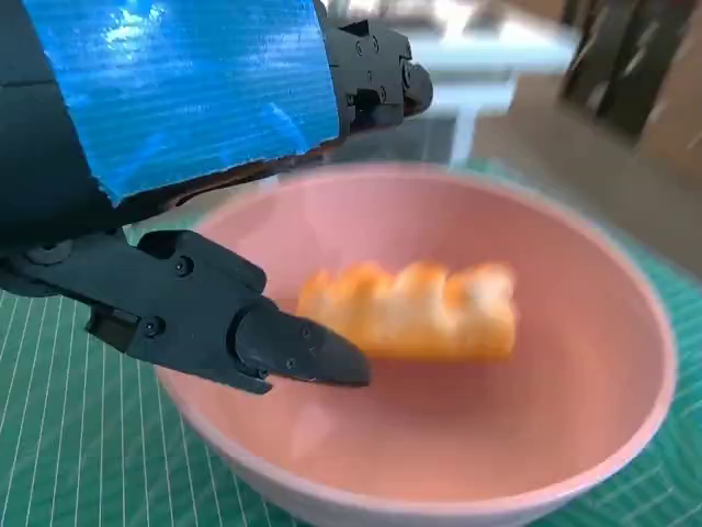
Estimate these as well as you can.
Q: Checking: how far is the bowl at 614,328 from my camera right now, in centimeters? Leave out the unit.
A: 17.1
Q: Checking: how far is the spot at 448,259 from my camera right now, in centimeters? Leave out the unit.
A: 24.4
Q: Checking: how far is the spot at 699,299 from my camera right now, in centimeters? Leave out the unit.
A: 30.6
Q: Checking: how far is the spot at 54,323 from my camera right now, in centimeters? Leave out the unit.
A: 28.1
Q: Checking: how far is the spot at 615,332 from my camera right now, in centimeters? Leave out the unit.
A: 16.9
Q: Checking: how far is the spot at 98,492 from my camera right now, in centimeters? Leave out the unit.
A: 19.4
